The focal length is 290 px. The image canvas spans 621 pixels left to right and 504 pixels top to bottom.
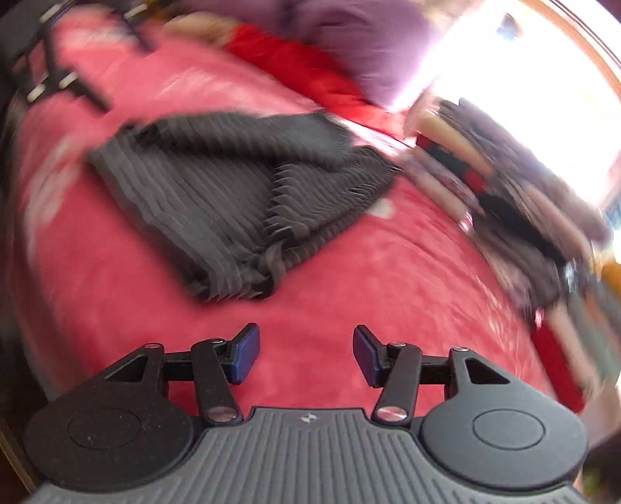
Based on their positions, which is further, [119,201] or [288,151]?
[288,151]

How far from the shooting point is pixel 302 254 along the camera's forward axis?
211 millimetres

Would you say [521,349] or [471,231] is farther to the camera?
[471,231]

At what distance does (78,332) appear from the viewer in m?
0.098

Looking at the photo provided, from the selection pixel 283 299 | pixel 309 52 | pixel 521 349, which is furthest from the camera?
pixel 309 52

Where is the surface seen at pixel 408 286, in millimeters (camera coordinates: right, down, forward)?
(95, 26, 267)

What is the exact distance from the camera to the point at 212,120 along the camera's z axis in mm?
224

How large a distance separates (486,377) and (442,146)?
558 mm

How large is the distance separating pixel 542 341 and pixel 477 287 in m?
0.187

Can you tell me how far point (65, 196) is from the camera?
13.3cm

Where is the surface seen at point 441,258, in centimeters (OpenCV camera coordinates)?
(17.2, -0.2, 34.9)

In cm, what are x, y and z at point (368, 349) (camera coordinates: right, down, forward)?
(2.3, 3.4, 10.5)

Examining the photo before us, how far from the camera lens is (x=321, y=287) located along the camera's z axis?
208 mm

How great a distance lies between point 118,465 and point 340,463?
0.040 m

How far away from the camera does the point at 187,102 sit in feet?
0.970

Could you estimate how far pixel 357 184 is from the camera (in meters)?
0.318

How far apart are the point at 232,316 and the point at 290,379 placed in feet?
0.151

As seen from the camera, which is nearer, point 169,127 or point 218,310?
point 218,310

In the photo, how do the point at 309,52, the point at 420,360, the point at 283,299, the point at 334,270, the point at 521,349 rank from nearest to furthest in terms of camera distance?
1. the point at 420,360
2. the point at 283,299
3. the point at 334,270
4. the point at 521,349
5. the point at 309,52

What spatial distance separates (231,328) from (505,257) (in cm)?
52.6

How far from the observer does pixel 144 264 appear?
14.1 cm

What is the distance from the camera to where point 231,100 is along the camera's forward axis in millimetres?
367

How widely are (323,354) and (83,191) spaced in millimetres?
188
